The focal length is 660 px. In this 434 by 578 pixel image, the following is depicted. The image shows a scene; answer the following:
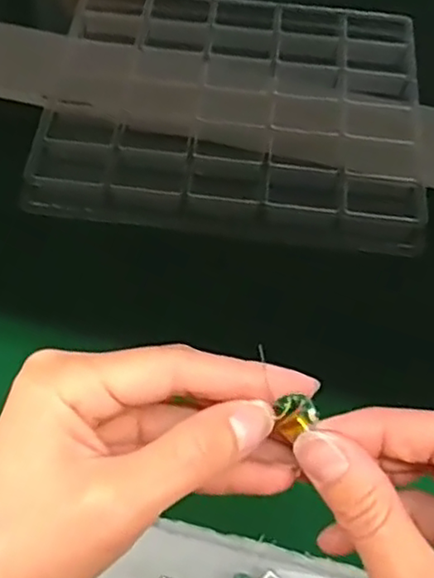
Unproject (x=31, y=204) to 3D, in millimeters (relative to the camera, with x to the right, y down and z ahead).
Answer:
(-140, -64, 493)

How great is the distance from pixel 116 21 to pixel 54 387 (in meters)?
0.46

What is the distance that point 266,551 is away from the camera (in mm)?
371

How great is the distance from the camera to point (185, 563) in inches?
14.57

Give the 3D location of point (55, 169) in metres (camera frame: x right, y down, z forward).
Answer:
(-0.123, -0.091, 0.502)

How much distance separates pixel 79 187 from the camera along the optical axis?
1.601ft

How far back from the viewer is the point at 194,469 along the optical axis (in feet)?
0.64

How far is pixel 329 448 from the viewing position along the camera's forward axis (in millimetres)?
201

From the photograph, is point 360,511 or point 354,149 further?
point 354,149

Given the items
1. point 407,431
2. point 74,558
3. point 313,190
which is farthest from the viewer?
point 313,190

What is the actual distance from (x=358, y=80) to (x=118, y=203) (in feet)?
0.75

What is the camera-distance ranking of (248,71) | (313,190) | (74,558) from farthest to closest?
(248,71) → (313,190) → (74,558)

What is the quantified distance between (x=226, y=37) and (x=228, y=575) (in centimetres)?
43.0

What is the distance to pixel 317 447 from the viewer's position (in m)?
0.20

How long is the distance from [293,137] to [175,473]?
1.220 ft

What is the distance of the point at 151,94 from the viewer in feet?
1.70

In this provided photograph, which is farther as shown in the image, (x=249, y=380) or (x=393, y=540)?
(x=249, y=380)

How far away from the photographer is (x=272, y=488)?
22.0 cm

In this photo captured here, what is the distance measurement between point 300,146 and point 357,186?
2.11 inches

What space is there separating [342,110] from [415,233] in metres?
0.12

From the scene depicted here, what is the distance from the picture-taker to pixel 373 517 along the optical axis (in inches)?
7.67

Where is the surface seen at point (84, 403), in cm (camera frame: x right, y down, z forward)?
(-4.1, 3.5, 20.1)

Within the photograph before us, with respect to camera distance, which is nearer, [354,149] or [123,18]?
[354,149]
